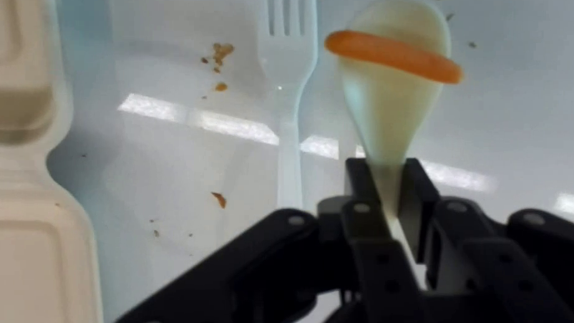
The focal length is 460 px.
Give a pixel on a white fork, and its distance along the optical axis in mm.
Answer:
(287, 55), 203 mm

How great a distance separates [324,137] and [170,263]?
10.8 cm

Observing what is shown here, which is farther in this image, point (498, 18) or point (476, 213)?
point (498, 18)

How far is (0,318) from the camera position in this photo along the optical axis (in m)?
0.261

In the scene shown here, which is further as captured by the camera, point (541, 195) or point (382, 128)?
point (541, 195)

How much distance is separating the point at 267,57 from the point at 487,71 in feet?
0.331

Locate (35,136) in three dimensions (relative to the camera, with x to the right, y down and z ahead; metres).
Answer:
(-0.101, -0.010, 0.186)

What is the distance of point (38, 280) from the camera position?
25.2cm

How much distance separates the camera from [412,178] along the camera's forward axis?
0.490 ft

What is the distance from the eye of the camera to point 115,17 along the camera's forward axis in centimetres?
20.5

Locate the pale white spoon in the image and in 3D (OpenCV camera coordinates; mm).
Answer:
(387, 113), at (36, -17, 162)

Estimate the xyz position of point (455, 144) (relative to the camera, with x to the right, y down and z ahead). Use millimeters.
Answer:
(82, -8, 220)

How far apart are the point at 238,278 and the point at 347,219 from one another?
37 millimetres

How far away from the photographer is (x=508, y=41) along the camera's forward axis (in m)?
0.203

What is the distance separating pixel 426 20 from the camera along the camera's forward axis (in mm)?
162

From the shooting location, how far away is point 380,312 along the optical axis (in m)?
0.081

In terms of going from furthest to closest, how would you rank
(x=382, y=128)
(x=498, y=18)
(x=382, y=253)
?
(x=498, y=18)
(x=382, y=128)
(x=382, y=253)

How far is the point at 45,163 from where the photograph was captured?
0.189 metres

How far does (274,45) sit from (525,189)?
144mm
